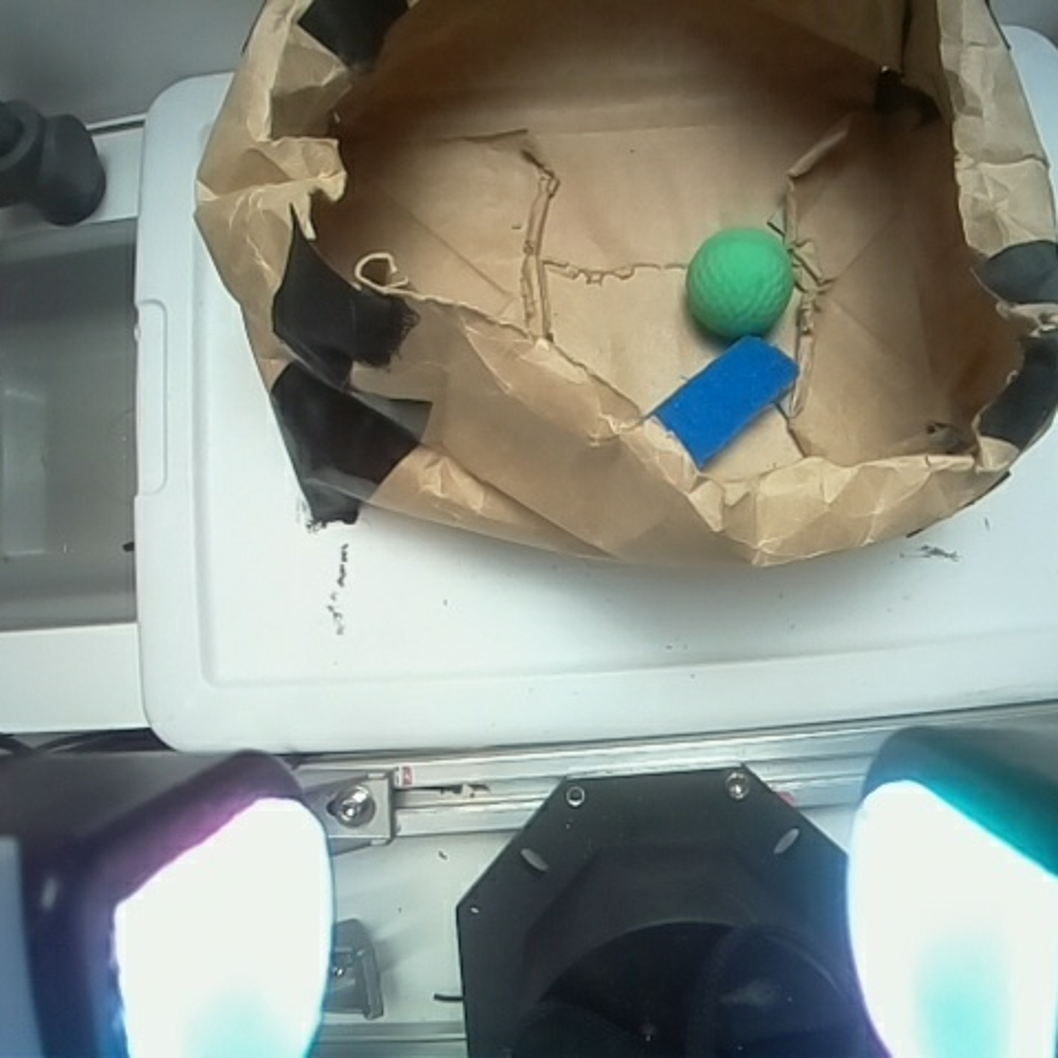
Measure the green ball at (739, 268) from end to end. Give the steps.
True span ≈ 3.9 cm
Edges: (739, 228), (739, 336)
Span in the image = 336 − 228 = 108 px
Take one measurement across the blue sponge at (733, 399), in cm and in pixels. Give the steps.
True span ≈ 2.6 cm
Edges: (706, 369), (752, 420)
Span in the image = √((752 − 706)² + (420 − 369)²) = 69 px
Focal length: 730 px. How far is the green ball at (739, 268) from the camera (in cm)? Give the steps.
Distance from the camera = focal length × true span ÷ span in the image = 730 × 3.9 ÷ 108 = 26.4 cm
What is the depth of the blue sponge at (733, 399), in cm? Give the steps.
Distance from the camera = focal length × true span ÷ span in the image = 730 × 2.6 ÷ 69 = 27.5 cm
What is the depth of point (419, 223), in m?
0.302
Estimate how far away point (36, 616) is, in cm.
29.4
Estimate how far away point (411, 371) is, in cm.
20.5
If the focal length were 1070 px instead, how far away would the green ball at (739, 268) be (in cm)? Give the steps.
Distance from the camera = focal length × true span ÷ span in the image = 1070 × 3.9 ÷ 108 = 38.6 cm
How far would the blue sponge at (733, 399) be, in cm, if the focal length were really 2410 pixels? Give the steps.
Distance from the camera = focal length × true span ÷ span in the image = 2410 × 2.6 ÷ 69 = 90.8 cm
